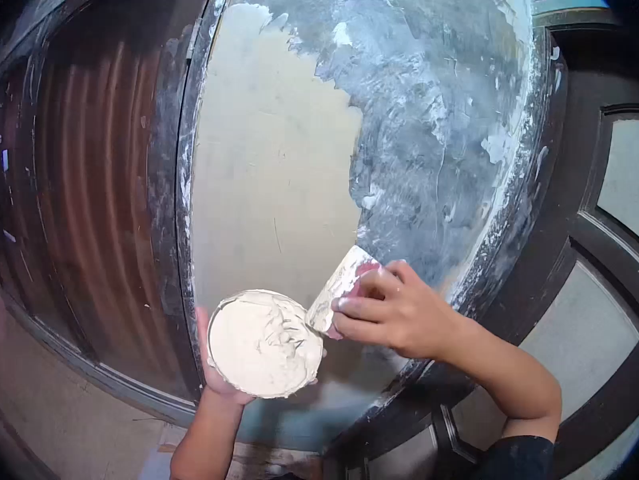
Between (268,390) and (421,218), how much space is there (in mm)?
369

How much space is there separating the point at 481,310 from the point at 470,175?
0.311 m

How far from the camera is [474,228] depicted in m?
0.430

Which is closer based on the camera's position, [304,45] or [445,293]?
[304,45]

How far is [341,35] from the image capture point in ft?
0.912

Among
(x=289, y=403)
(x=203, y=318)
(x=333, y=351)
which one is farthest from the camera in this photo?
(x=289, y=403)

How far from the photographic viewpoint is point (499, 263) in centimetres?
40.7

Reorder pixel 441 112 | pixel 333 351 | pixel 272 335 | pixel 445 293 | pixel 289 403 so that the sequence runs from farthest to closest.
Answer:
pixel 289 403 > pixel 333 351 > pixel 445 293 > pixel 441 112 > pixel 272 335

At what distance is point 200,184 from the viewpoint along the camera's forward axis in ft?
1.272

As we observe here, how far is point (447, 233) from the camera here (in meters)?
0.433

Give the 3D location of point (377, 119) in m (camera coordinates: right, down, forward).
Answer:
(0.091, -0.188, 0.343)

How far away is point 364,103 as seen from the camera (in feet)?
1.087

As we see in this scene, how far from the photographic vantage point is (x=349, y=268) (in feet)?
1.062

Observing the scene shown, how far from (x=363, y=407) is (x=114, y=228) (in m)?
1.118

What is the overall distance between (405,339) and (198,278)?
0.426 meters

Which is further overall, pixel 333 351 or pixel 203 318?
pixel 333 351

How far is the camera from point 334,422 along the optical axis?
0.770 m

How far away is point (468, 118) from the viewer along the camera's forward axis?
0.331 m

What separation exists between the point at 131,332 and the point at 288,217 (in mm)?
1079

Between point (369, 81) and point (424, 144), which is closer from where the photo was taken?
point (369, 81)

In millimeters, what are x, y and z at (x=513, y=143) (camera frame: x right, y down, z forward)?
(381, -190, 342)

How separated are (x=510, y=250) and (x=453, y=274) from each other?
14.1cm

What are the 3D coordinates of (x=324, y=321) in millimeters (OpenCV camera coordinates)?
(7, 102, 297)
